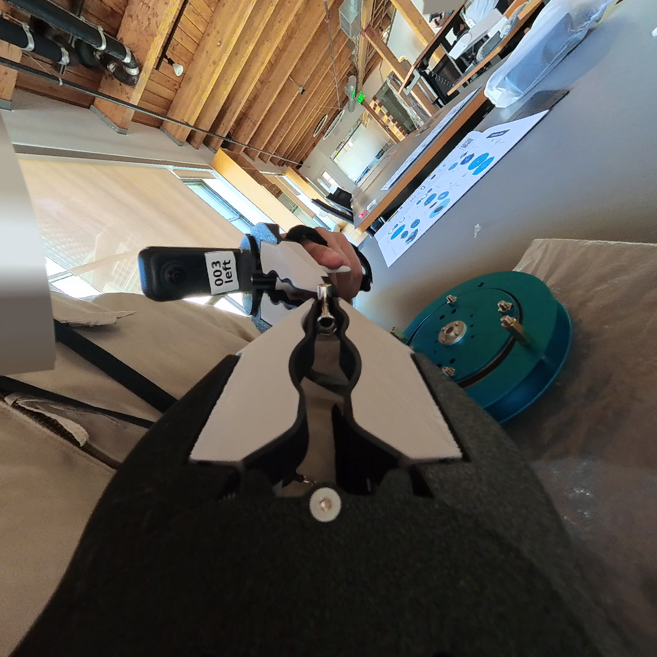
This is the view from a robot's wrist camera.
Question: Looking at this photo, is point x=198, y=652 farther from the camera than point x=532, y=158?
Answer: no

Question: Looking at this photo, is point x=459, y=450 farther from the camera than point x=47, y=174?
Answer: no

Question: Looking at this photo, is point x=120, y=240 farther from the camera than point x=286, y=59?
Answer: no

